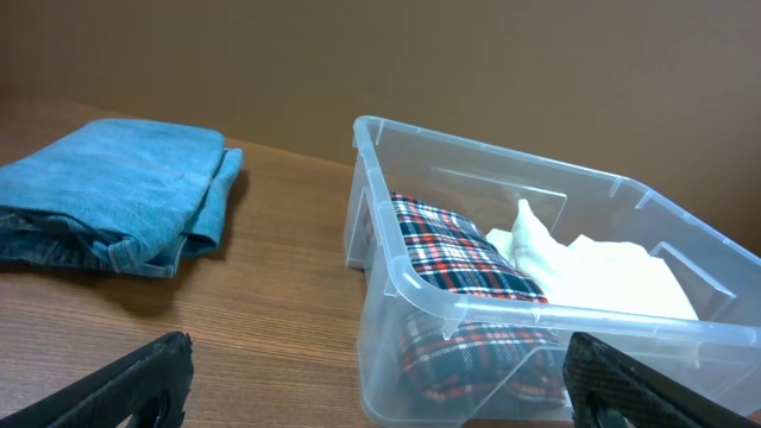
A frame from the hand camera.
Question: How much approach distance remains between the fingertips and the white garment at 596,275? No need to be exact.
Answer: 9 in

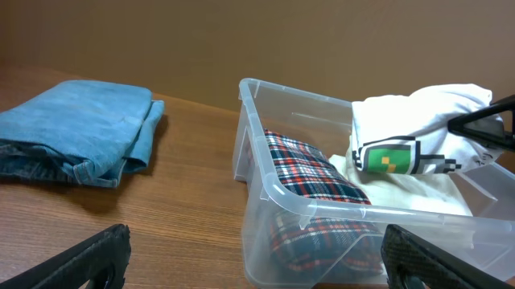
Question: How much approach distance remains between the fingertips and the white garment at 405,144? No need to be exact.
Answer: 9 in

